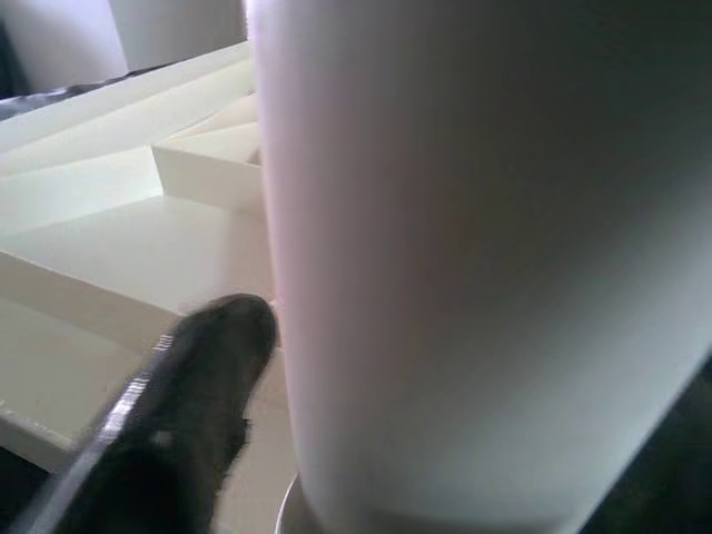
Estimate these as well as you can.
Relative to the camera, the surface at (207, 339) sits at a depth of 71 mm.
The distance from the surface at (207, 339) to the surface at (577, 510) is 60 mm.
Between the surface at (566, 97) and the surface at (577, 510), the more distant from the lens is the surface at (577, 510).
